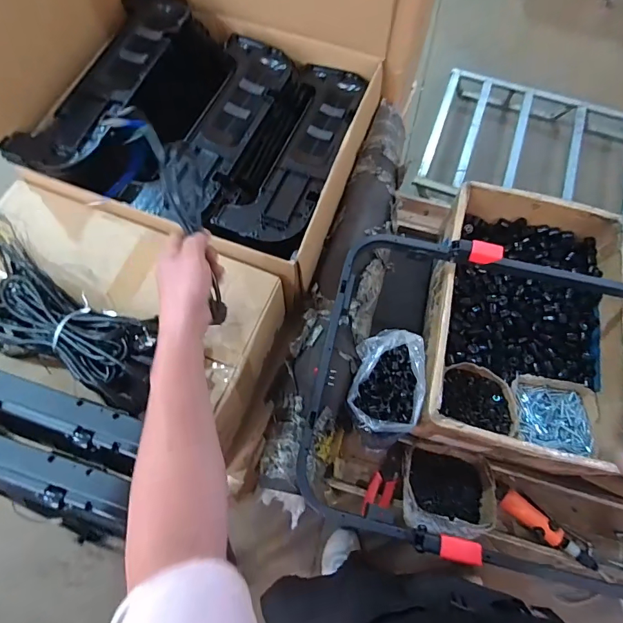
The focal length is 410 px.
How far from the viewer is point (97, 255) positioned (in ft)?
2.370

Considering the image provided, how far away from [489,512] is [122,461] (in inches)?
25.54

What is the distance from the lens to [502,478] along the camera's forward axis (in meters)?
0.867

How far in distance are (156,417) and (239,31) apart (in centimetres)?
89.9

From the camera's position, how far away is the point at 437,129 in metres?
1.871

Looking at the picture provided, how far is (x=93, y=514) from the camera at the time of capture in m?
0.477

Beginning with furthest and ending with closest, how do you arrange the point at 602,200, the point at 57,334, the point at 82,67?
the point at 602,200 → the point at 82,67 → the point at 57,334

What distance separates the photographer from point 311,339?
0.726m

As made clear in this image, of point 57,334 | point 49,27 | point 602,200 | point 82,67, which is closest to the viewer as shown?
point 57,334

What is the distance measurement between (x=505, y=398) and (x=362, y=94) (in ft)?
2.250

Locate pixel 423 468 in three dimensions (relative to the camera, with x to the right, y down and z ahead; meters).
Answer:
(0.219, 0.306, 0.813)

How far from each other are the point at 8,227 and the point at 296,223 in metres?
0.504

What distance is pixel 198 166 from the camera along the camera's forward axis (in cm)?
78.1

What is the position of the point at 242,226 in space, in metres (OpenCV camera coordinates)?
(-0.130, -0.161, 0.769)

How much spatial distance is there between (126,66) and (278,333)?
605 mm

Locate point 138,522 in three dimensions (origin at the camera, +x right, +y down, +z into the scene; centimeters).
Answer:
(-16.3, 19.9, 39.7)

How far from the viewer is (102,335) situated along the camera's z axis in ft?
2.006

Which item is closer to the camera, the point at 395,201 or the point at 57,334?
the point at 57,334

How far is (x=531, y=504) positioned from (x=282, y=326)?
596mm

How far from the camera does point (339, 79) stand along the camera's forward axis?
919 millimetres

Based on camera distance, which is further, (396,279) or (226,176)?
(396,279)

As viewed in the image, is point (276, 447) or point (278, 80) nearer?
point (276, 447)

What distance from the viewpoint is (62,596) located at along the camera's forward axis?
137.8 centimetres
